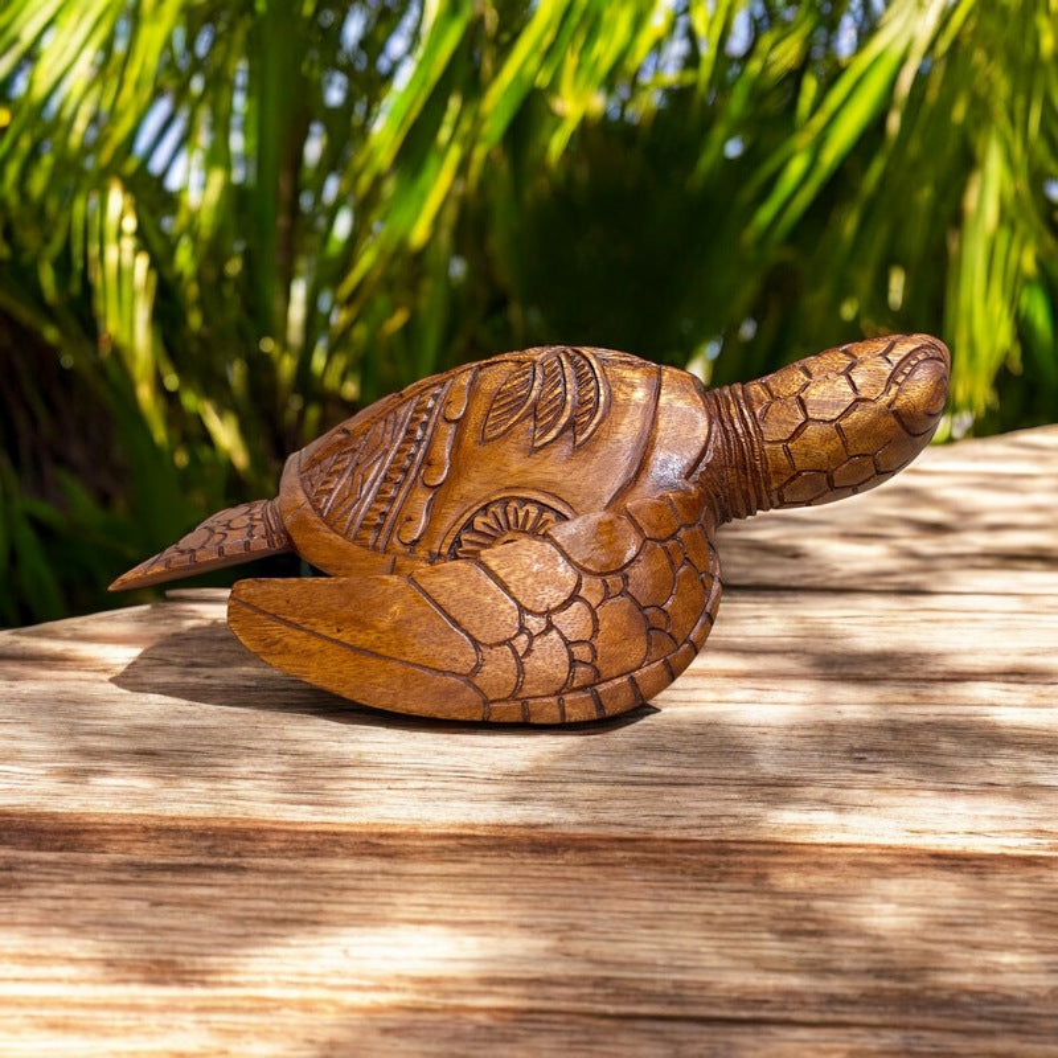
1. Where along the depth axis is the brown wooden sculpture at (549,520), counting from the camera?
Approx. 55.5 cm
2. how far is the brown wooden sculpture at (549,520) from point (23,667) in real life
Approx. 20.3 cm
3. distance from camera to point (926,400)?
Approx. 57.7 cm
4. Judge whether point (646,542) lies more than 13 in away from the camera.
Yes
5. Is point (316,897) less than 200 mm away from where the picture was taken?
No
